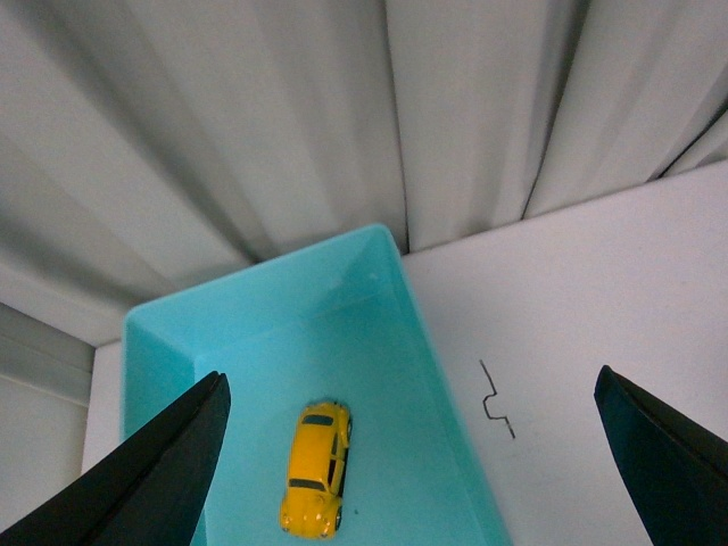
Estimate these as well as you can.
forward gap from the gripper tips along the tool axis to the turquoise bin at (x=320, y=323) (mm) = 296
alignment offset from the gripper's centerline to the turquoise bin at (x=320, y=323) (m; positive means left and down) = [+0.05, +0.20]
